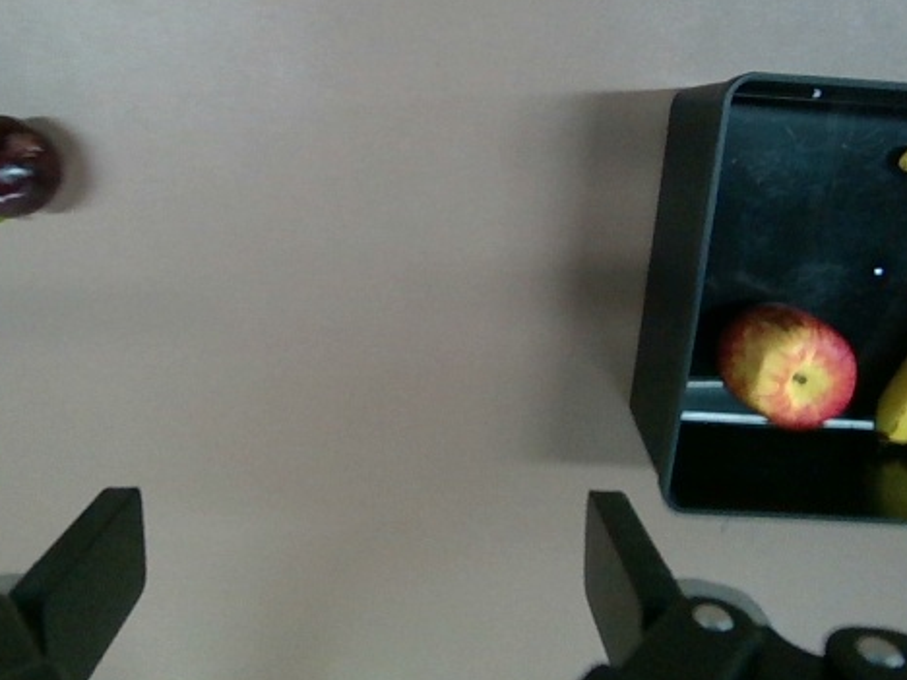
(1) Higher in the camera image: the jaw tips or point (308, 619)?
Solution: The jaw tips
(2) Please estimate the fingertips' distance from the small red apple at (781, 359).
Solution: Approx. 353 millimeters
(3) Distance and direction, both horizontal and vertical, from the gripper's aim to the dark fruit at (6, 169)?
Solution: Left by 220 millimeters and up by 83 millimeters
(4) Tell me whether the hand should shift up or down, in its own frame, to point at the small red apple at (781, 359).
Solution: Down
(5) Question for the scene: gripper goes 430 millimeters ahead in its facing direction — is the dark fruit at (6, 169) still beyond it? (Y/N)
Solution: N
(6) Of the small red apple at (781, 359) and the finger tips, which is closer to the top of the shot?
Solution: The small red apple at (781, 359)
